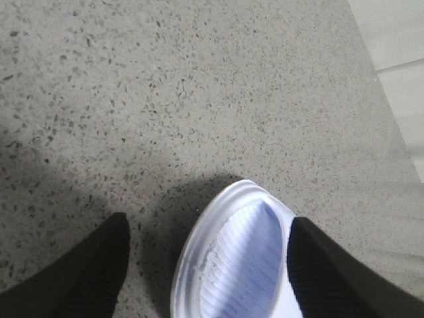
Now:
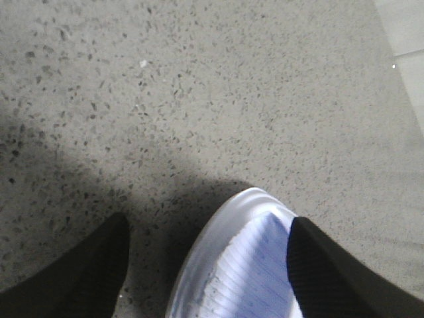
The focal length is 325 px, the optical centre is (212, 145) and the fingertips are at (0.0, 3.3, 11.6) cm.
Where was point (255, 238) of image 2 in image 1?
[248, 224]
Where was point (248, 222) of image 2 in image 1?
[242, 208]
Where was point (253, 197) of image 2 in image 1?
[246, 187]
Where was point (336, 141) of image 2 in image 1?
[322, 145]
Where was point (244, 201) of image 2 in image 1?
[237, 190]
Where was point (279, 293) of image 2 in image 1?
[269, 277]
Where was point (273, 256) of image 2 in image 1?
[265, 243]
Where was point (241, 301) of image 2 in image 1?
[237, 280]
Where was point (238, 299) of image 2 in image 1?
[235, 279]
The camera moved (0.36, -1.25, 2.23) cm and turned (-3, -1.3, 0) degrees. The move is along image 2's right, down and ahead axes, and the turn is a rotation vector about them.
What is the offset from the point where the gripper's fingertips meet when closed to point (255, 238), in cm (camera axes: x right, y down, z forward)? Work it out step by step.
Match in image 1: (248, 224)
Lens distortion: small
Corrected for the turn = (248, 224) rotated by (3, 1.3, 0) degrees = (255, 206)
Shift in y = 206 - 238 = -32 px
Pixels from centre = 206 - 145 = 61 px
Depth = (focal length * move down - pixels from centre * move ahead) / shift = (325 * (-1.25) - 61 * 2.23) / (-32) = (-406.25 - 136.03) / (-32) = -542.28 / (-32) = 16.9 cm
Right of the camera = (x - centre x) * depth / focal length = (255 - 212) * 16.9 / 325 = 2.2 cm
Down from the camera = (y - centre y) * depth / focal length = (238 - 145) * 16.9 / 325 = 4.8 cm
Offset = (right, down, depth) - fingertips = (2.2, 4.8, 16.9) - (0.0, 3.3, 11.6) = (2.2, 1.5, 5.3) cm
Would closing now pinch that exact spot? no
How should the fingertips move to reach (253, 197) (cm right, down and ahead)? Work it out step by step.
Match in image 1: (246, 187)
Lens distortion: small
Corrected for the turn = (246, 187) rotated by (3, 1.3, 0) degrees = (253, 170)
Shift in y = 170 - 197 = -27 px
Pixels from centre = 170 - 145 = 25 px
Depth = (focal length * move down - pixels from centre * move ahead) / shift = (325 * (-1.25) - 25 * 2.23) / (-27) = (-406.25 - 55.75) / (-27) = -462 / (-27) = 17.1 cm
Right of the camera = (x - centre x) * depth / focal length = (253 - 212) * 17.1 / 325 = 2.2 cm
Down from the camera = (y - centre y) * depth / focal length = (197 - 145) * 17.1 / 325 = 2.7 cm
Offset = (right, down, depth) - fingertips = (2.2, 2.7, 17.1) - (0.0, 3.3, 11.6) = (2.2, -0.6, 5.5) cm
Would closing now pinch that exact spot? no
